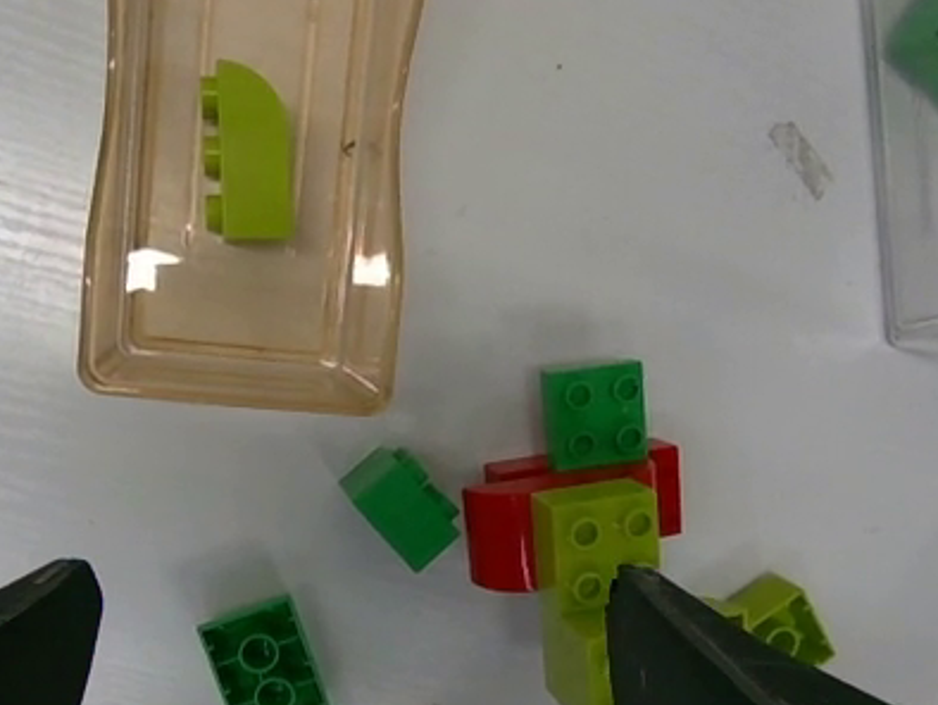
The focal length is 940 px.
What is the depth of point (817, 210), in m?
0.33
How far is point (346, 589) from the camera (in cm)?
32.5
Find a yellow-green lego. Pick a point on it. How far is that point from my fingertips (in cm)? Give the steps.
Where the fingertips would meet: pixel (333, 587), depth: about 14.9 cm
Yellow-green lego: pixel (246, 151), depth: about 25.7 cm
Ahead = object depth - fingertip depth = 25.7 - 14.9 = 10.8 cm
Right of the fingertips: about -2.8 cm
Down from the fingertips: about -10.8 cm
Total distance = sqrt(ahead^2 + right^2 + down^2) = sqrt(10.8^2 + (-2.8)^2 + (-10.8)^2) = 15.5 cm
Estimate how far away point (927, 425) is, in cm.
35.3
